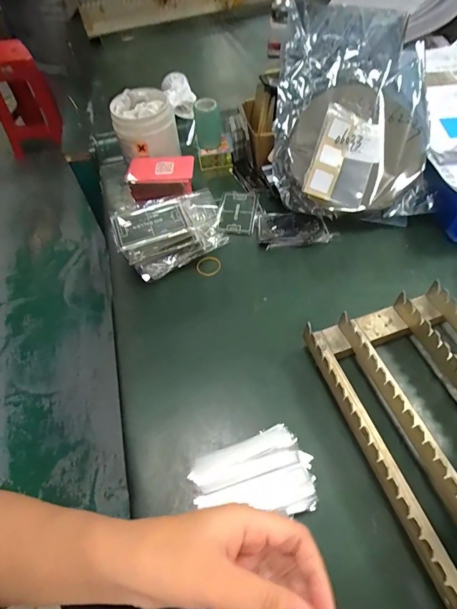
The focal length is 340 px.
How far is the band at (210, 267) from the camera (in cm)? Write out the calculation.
Endpoints: (195, 266), (221, 266)
Real span ≈ 3.5 cm
Span in pixels = 221 - 195 = 26 px
Distance = focal length * real span / span in pixels = 340 * 3.5 / 26 = 45.8 cm
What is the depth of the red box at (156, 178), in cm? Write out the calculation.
Endpoints: (126, 180), (193, 177)
Real span ≈ 10.0 cm
Span in pixels = sqrt((193 - 126)^2 + (180 - 177)^2) = 67 px
Distance = focal length * real span / span in pixels = 340 * 10.0 / 67 = 50.7 cm
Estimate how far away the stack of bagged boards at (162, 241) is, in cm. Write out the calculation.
Endpoints: (116, 249), (220, 213)
Real span ≈ 14.6 cm
Span in pixels = sqrt((220 - 116)^2 + (249 - 213)^2) = 110 px
Distance = focal length * real span / span in pixels = 340 * 14.6 / 110 = 45.1 cm
